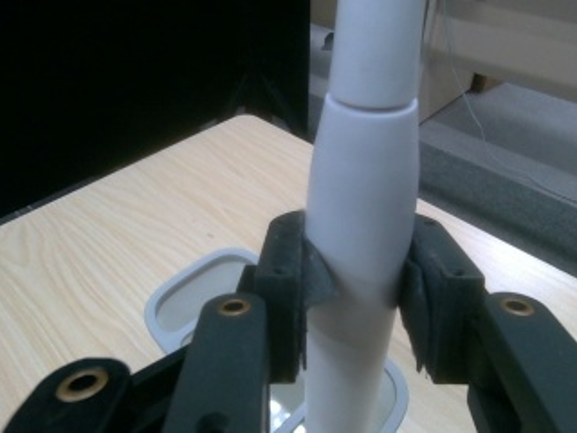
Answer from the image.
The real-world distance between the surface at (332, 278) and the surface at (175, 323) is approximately 17.1 cm.
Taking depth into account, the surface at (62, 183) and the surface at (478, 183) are 140.0 cm apart.
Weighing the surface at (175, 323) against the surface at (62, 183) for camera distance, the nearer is the surface at (175, 323).
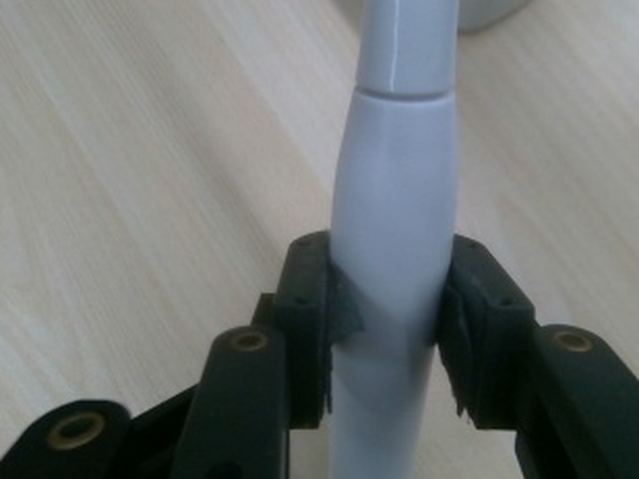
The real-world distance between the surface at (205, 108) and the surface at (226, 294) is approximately 8.4 cm.
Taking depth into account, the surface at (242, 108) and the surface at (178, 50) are 4.1 cm apart.
